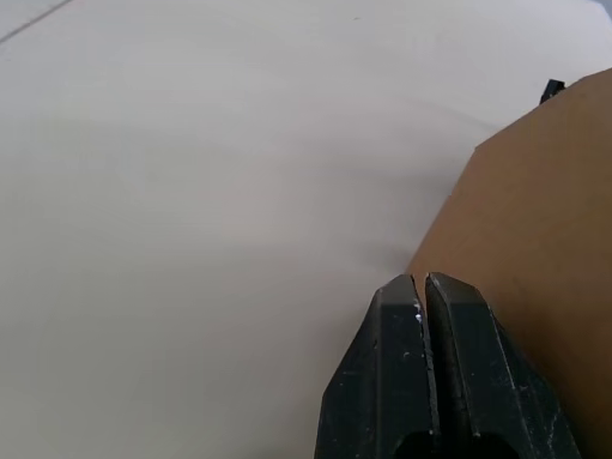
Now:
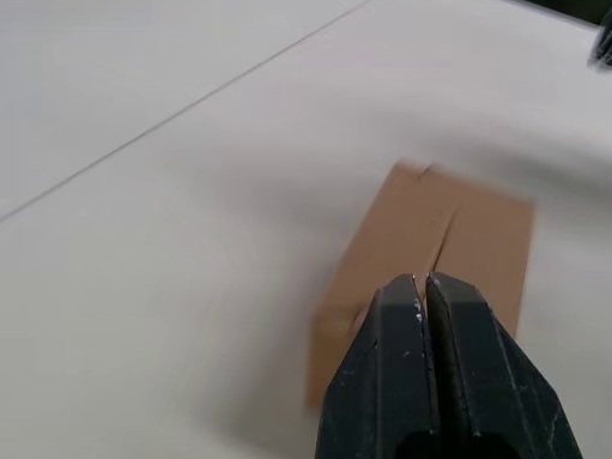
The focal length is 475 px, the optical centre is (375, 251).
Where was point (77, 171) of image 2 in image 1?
out of view
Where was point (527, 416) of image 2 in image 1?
on the gripper
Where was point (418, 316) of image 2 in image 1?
on the gripper
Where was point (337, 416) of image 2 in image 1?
on the gripper
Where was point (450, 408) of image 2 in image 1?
on the gripper
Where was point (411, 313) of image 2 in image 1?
on the gripper
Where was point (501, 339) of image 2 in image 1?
on the gripper
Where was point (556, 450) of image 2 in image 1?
on the gripper
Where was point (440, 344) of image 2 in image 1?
on the gripper
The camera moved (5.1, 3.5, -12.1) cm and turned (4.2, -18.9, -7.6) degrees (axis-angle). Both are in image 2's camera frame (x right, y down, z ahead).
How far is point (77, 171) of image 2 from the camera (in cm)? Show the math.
Match in image 1: out of view, so can't triangulate
Depth by eye ≈ 27.4 cm
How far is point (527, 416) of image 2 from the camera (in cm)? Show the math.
Match in image 1: it moves with the camera, so can't triangulate
Depth by eye ≈ 5.9 cm
